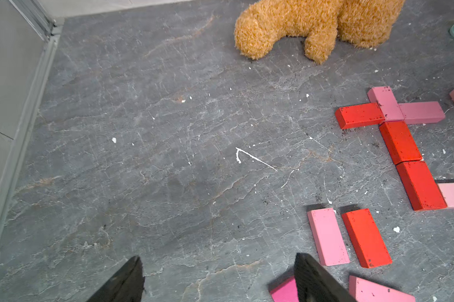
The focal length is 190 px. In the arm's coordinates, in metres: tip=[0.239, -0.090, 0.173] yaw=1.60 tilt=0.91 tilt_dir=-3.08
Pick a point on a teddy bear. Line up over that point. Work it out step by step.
Teddy bear: pixel (357, 17)
Spot straight below the gripper: (225, 261)
Error right in the picture ≈ 0.226 m
Error up in the picture ≈ 0.344 m
Picture right, in the arm's axes = (cos(yaw), sin(yaw)) = (cos(1.60), sin(1.60)) = (-0.029, 1.000)
Picture up, in the arm's axes = (-sin(yaw), cos(yaw)) = (-1.000, -0.029)
Move = error right × picture right + error up × picture up = 0.226 × (-0.029, 1.000) + 0.344 × (-1.000, -0.029) = (-0.351, 0.216) m
Target = tip + move = (0.239, -0.090) + (-0.351, 0.216) = (-0.112, 0.126) m
Length of the move = √((-0.351)² + 0.216²) = 0.412 m
Already lined up (within 0.02 m)? 0.412 ≥ 0.02, so no
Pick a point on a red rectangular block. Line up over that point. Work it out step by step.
Red rectangular block: pixel (366, 239)
Spot straight below the gripper: (225, 261)
Error right in the picture ≈ 0.169 m
Error up in the picture ≈ 0.022 m
Picture right, in the arm's axes = (cos(yaw), sin(yaw)) = (cos(1.60), sin(1.60)) = (-0.029, 1.000)
Picture up, in the arm's axes = (-sin(yaw), cos(yaw)) = (-1.000, -0.029)
Move = error right × picture right + error up × picture up = 0.169 × (-0.029, 1.000) + 0.022 × (-1.000, -0.029) = (-0.027, 0.168) m
Target = tip + move = (0.239, -0.090) + (-0.027, 0.168) = (0.212, 0.078) m
Length of the move = √((-0.027)² + 0.168²) = 0.170 m
Already lined up (within 0.02 m)? 0.170 ≥ 0.02, so no
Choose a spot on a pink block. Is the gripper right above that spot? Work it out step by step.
Pink block: pixel (331, 251)
Spot straight below the gripper: (225, 261)
Error right in the picture ≈ 0.125 m
Error up in the picture ≈ 0.009 m
Picture right, in the arm's axes = (cos(yaw), sin(yaw)) = (cos(1.60), sin(1.60)) = (-0.029, 1.000)
Picture up, in the arm's axes = (-sin(yaw), cos(yaw)) = (-1.000, -0.029)
Move = error right × picture right + error up × picture up = 0.125 × (-0.029, 1.000) + 0.009 × (-1.000, -0.029) = (-0.013, 0.125) m
Target = tip + move = (0.239, -0.090) + (-0.013, 0.125) = (0.226, 0.035) m
Length of the move = √((-0.013)² + 0.125²) = 0.126 m
Lined up (within 0.02 m)? 0.126 ≥ 0.02, so no
